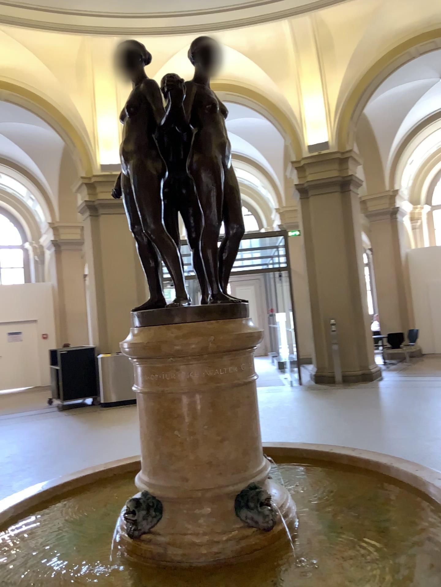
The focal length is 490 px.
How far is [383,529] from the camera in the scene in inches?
69.0

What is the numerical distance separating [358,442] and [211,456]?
3.71ft

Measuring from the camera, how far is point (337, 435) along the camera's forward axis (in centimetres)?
267

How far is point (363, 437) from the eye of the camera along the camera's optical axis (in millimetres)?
2562

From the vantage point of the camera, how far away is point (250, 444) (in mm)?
1680

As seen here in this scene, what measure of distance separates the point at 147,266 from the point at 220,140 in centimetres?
52

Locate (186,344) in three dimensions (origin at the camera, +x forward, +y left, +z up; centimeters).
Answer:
(159, 12, -17)

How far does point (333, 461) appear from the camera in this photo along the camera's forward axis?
2391 mm

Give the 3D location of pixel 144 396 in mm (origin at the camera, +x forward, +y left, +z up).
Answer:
(1666, 261, -358)

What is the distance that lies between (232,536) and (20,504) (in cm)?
108

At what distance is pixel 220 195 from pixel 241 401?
0.73 m

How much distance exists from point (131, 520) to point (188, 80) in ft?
5.12

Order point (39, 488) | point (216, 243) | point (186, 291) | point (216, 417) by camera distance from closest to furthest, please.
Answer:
point (216, 417) < point (216, 243) < point (186, 291) < point (39, 488)

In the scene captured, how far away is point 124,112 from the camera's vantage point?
5.72 feet

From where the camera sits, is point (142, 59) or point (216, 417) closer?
point (216, 417)

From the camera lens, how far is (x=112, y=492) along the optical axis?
2.37 m

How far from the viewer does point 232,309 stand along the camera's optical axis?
168cm

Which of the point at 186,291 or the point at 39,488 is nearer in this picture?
the point at 186,291

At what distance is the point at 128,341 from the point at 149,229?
40 centimetres

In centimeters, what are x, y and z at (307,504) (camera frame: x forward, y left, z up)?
(202, -36, -88)

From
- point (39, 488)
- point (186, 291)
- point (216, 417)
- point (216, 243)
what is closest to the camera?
point (216, 417)

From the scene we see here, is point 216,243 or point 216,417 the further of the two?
point 216,243

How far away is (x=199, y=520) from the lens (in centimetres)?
154
